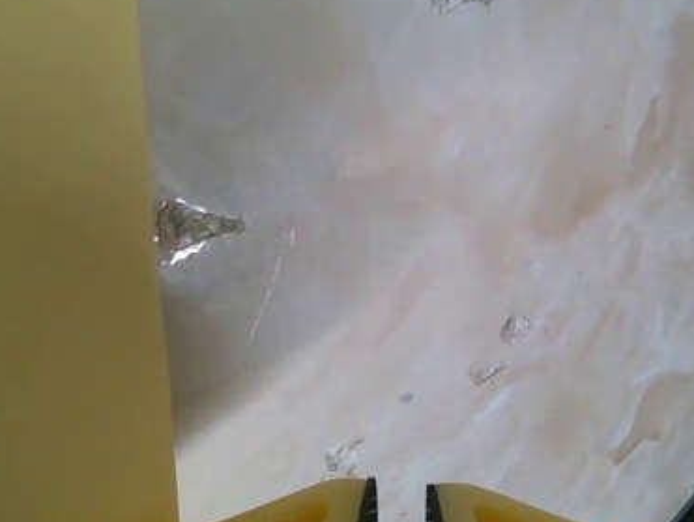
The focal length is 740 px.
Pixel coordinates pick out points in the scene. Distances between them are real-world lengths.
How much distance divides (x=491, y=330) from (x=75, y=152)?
0.305ft

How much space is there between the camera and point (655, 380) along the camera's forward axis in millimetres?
215

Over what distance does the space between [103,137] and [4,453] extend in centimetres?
3.5

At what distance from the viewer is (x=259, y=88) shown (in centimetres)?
9.2

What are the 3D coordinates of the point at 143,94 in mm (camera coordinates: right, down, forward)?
(-22, -18, 82)

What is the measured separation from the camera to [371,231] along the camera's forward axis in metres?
0.11

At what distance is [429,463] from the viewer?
0.479 feet

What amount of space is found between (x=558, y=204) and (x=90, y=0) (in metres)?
0.10

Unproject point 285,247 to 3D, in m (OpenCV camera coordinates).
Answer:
(-0.008, -0.002, 0.104)

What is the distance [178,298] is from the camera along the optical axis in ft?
0.31

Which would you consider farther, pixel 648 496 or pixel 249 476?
pixel 648 496

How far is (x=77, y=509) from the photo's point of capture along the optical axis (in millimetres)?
88

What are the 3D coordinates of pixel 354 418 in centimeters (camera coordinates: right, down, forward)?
(0.1, 2.7, 12.6)

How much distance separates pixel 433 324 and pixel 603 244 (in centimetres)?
5.7

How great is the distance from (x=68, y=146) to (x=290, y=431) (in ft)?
0.20

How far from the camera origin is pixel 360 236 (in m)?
0.11

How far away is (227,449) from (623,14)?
10.9 cm

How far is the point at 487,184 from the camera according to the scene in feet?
0.42

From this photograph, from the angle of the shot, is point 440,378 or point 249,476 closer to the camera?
point 249,476

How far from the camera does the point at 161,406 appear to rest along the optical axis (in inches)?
3.61

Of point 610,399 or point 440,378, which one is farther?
point 610,399

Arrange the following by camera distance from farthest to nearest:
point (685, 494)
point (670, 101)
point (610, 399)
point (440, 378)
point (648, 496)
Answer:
point (685, 494) → point (648, 496) → point (610, 399) → point (670, 101) → point (440, 378)

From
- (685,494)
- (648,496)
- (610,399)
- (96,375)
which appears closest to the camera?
(96,375)
